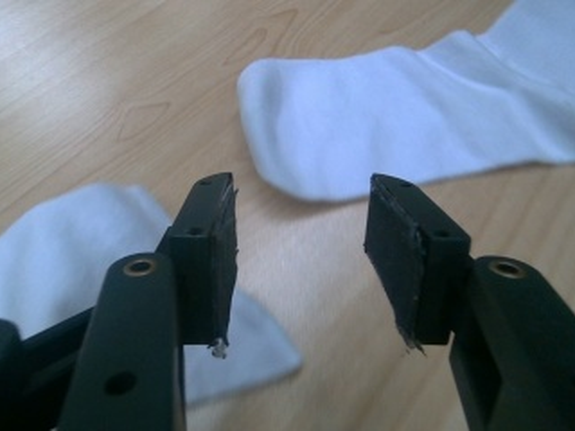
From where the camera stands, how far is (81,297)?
0.110m

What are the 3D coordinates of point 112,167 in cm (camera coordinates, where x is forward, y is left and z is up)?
(17.2, 7.9, 2.1)

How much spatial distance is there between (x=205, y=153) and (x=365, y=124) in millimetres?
77

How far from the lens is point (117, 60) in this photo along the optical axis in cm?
20.4

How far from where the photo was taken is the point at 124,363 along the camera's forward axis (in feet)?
0.174

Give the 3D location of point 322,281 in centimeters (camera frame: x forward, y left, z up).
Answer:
(15.2, -1.3, -2.5)

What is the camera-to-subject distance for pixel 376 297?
15.0cm

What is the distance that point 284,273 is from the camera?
0.152 metres

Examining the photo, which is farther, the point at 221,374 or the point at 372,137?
the point at 372,137

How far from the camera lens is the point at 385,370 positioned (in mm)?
138

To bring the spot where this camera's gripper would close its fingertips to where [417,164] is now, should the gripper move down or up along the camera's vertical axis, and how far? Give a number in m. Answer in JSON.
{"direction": "up", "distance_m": 0.025}

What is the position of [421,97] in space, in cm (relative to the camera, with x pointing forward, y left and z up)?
(19.9, -6.8, 6.0)

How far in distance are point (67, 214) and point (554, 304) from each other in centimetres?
13.0

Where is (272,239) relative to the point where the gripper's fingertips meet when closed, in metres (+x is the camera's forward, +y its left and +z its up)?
(0.047, 0.013, -0.008)

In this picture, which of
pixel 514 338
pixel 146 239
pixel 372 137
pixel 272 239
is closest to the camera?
pixel 514 338

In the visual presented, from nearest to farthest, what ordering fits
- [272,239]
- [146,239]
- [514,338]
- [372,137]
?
[514,338]
[146,239]
[272,239]
[372,137]

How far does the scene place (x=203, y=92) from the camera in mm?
196

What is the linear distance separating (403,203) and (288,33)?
16.5 cm

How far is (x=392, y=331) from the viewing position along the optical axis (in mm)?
144

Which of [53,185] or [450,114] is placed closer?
[53,185]

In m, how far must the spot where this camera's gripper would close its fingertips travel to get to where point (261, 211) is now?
0.056

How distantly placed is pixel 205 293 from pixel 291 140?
0.380ft

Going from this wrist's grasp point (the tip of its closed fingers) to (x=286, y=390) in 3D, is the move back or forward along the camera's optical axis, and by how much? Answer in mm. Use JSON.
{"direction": "forward", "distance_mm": 21}

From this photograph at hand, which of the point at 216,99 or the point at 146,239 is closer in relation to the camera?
the point at 146,239

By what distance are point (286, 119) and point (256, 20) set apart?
0.077 m

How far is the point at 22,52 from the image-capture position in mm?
204

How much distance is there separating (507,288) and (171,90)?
0.176 metres
